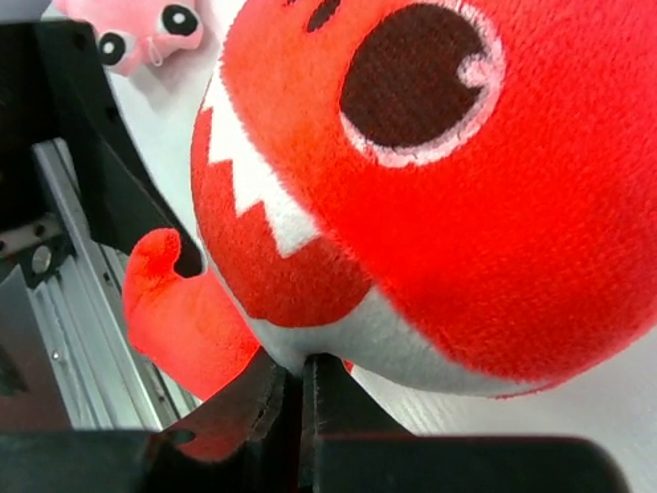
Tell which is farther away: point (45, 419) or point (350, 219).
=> point (45, 419)
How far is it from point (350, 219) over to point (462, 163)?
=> 0.8 inches
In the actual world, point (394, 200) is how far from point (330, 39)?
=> 1.2 inches
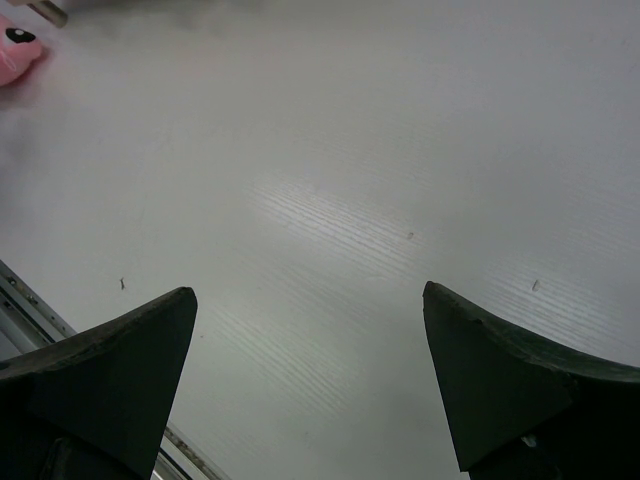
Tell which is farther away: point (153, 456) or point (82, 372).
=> point (153, 456)
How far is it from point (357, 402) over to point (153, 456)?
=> 7.9 inches
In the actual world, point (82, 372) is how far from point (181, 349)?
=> 2.2 inches
